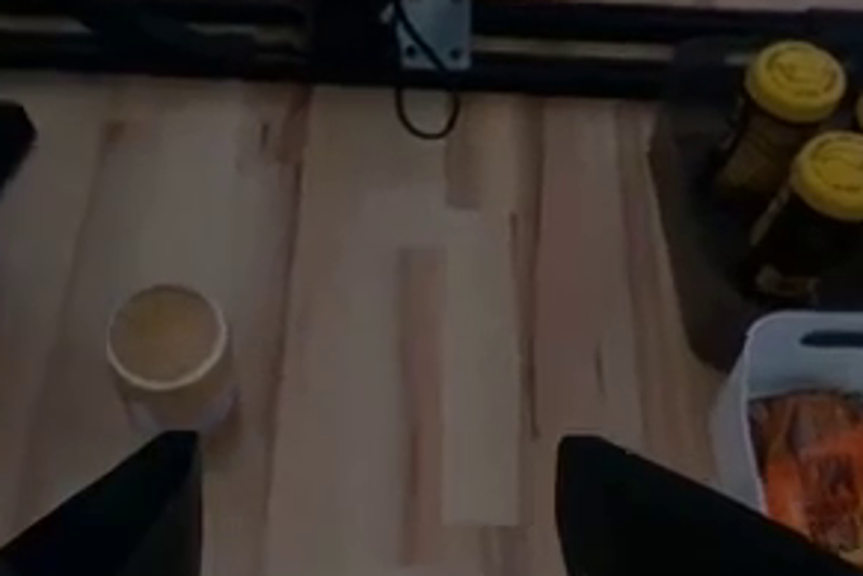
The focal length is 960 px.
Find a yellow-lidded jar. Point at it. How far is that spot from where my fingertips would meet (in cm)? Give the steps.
Where the fingertips would meet: at (391, 468), depth ≈ 10.9 cm
Yellow-lidded jar: at (799, 78), depth ≈ 54.0 cm
Forward = object depth - fingertip depth = 54.0 - 10.9 = 43.1 cm
Right of the fingertips ≈ 27.3 cm
Down from the fingertips ≈ -14.6 cm
Total distance = sqrt(forward^2 + right^2 + down^2) = sqrt(43.1^2 + 27.3^2 + (-14.6)^2) = 53.1 cm
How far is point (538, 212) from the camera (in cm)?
62.1
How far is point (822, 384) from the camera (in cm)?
53.0
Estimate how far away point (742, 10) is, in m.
0.703
